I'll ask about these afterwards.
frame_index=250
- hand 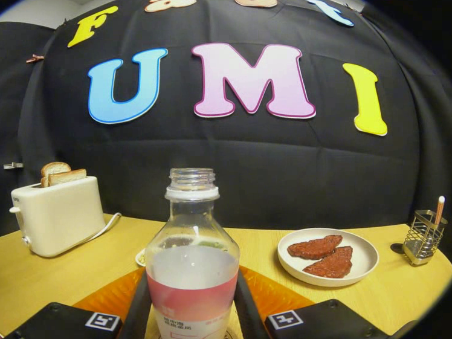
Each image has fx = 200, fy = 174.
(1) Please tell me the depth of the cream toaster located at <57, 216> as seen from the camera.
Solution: roughly 267 millimeters
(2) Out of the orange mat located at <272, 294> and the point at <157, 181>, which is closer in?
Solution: the orange mat located at <272, 294>
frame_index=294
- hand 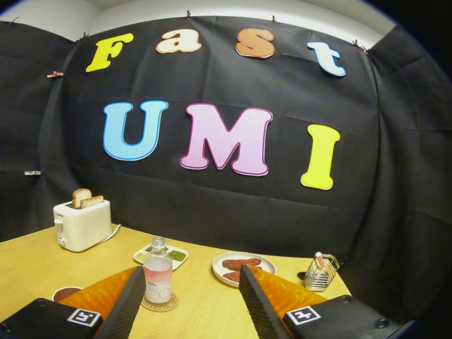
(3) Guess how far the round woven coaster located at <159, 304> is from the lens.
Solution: roughly 294 millimeters
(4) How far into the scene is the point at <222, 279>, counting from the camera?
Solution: roughly 419 millimeters
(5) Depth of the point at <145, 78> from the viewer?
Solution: roughly 794 millimeters
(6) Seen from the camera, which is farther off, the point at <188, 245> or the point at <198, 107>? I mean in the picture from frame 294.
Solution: the point at <198, 107>
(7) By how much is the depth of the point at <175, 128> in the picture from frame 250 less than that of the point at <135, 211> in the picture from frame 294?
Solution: 242 millimeters
